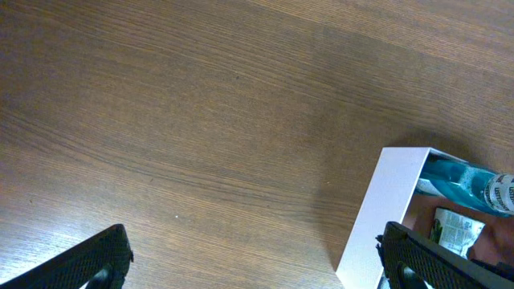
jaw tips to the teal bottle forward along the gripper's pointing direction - 114 mm
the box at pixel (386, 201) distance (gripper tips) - 263 mm
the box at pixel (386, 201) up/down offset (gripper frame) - down by 124 mm
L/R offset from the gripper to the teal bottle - right by 192 mm
